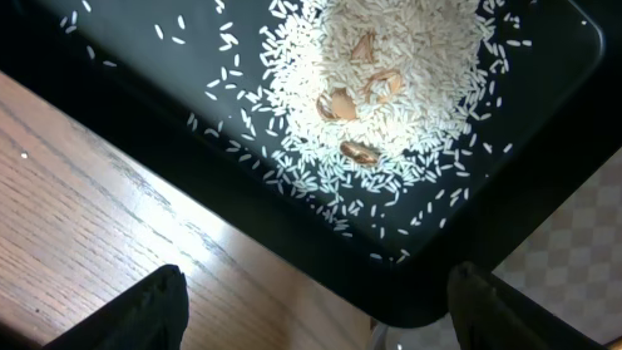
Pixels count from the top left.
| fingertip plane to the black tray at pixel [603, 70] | 12.5 cm |
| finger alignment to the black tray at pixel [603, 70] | Right 14.3 cm, up 1.6 cm |
